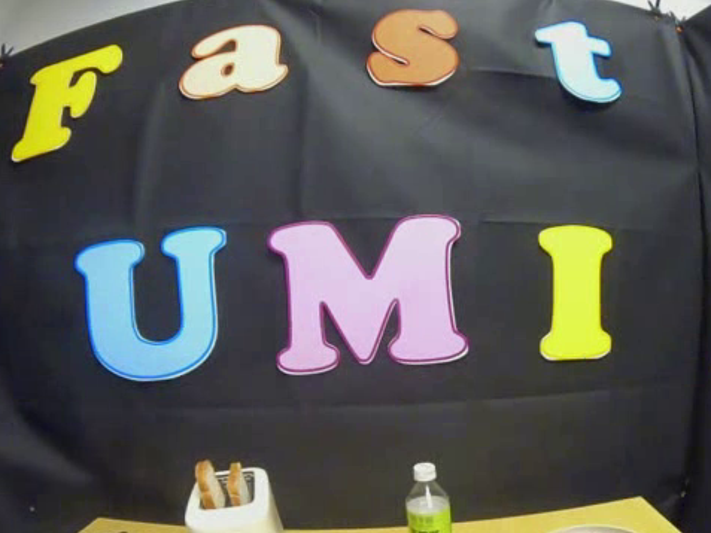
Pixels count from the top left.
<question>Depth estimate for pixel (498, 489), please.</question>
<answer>833 mm</answer>
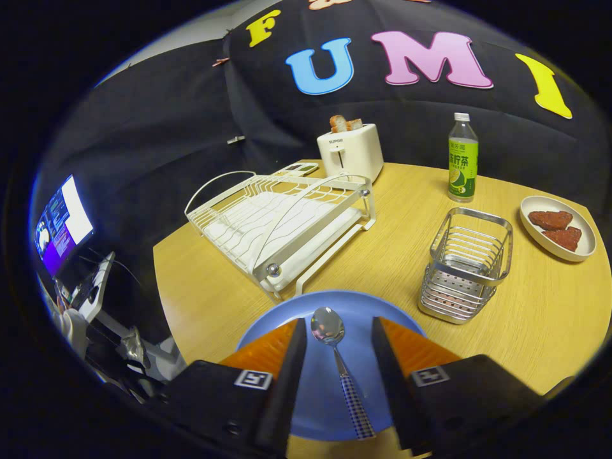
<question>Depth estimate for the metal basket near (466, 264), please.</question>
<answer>212 mm</answer>
